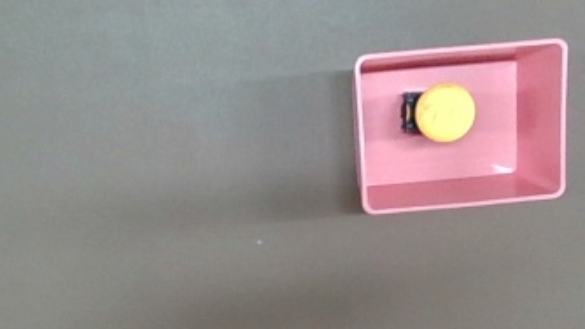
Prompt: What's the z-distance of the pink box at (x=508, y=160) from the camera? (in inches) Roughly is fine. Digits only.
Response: 21

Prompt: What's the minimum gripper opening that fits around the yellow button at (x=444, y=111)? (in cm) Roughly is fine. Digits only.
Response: 4

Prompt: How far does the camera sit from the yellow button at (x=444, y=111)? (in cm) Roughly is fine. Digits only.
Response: 45

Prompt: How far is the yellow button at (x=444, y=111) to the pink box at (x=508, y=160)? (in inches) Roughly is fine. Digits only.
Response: 5

